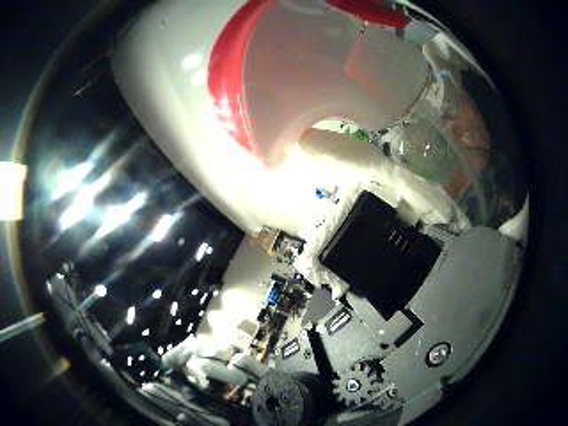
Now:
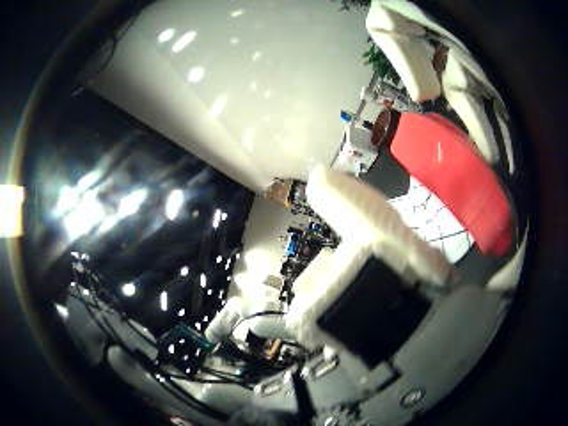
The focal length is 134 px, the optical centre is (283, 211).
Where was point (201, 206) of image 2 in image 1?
[188, 236]
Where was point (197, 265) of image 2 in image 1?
[172, 292]
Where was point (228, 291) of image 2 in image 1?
[198, 327]
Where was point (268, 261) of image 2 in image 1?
[246, 305]
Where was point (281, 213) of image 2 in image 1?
[265, 260]
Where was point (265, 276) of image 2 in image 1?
[240, 319]
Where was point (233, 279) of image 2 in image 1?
[206, 315]
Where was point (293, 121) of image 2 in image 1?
[282, 183]
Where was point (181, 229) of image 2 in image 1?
[166, 252]
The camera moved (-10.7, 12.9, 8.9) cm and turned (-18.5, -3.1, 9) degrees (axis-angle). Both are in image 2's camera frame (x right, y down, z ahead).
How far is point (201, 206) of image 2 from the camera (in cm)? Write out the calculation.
Match in image 1: (188, 236)
Lens distortion: too large to triangulate
Depth by eye ~ 385.0 cm
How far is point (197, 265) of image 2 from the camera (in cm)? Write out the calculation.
Match in image 1: (172, 292)
Lens distortion: too large to triangulate
Depth by eye ~ 406.8 cm
